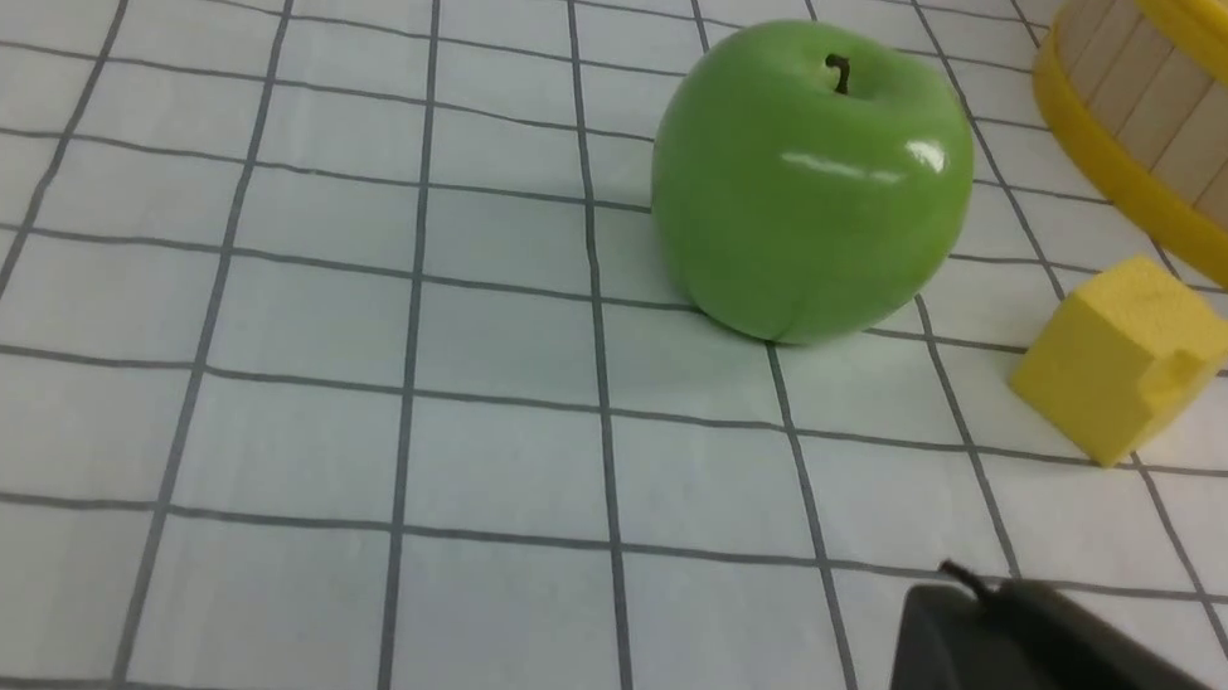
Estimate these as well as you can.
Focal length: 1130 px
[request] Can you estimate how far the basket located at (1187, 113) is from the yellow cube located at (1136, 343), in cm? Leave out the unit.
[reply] 12.3
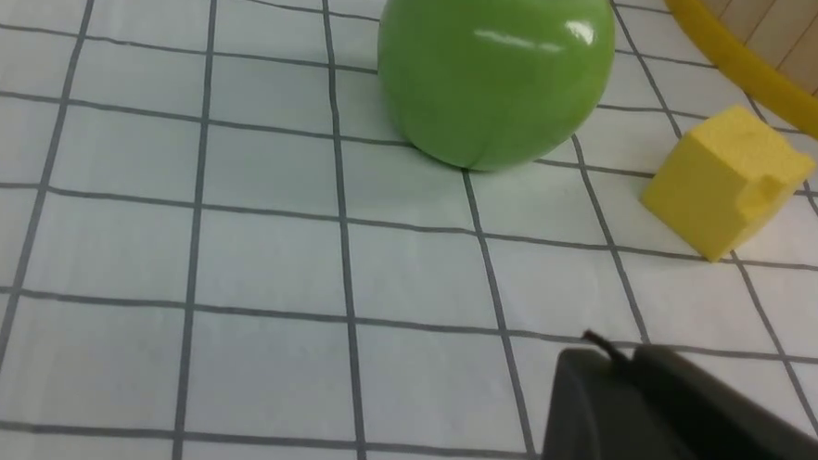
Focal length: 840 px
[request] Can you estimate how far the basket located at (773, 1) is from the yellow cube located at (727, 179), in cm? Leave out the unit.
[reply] 12.4
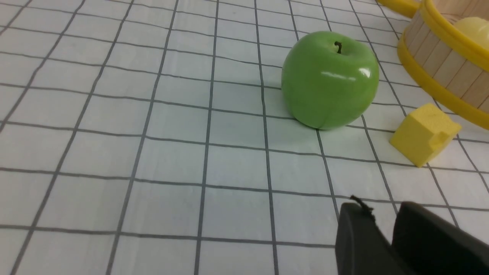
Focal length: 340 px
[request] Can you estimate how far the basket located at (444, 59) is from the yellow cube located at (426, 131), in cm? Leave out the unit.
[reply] 12.3
